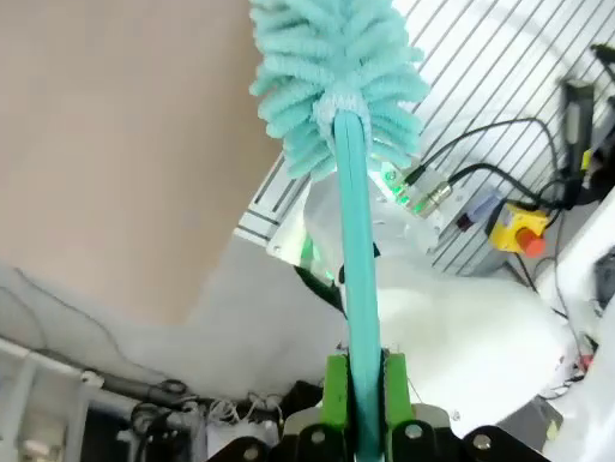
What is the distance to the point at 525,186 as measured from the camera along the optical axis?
0.67m

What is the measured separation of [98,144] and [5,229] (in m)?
0.17

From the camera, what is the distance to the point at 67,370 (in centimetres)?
164.9

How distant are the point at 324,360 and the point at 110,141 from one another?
1.64 m

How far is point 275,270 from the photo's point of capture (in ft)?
5.21

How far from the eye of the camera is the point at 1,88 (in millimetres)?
347

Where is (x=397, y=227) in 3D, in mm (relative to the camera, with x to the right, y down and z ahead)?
(109, -5, 524)

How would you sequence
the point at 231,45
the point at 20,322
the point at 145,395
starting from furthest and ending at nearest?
the point at 145,395
the point at 20,322
the point at 231,45

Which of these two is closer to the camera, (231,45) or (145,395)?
(231,45)

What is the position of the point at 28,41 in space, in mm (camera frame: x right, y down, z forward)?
(-271, -184, 331)

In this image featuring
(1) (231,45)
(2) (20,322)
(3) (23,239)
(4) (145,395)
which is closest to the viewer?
(1) (231,45)

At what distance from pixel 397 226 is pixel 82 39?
0.41 m

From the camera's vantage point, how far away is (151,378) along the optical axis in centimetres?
177.5

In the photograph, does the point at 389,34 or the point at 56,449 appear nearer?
the point at 389,34

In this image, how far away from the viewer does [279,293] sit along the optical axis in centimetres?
164.0

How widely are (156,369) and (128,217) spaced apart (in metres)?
1.50

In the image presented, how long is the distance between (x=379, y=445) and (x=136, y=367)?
1.86 metres

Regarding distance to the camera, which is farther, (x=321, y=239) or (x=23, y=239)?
(x=321, y=239)

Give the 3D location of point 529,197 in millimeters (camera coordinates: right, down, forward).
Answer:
(376, -61, 675)

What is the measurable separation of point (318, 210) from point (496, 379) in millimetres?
357

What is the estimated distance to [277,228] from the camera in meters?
0.65

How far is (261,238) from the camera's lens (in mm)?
654

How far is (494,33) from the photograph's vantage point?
53.3 cm
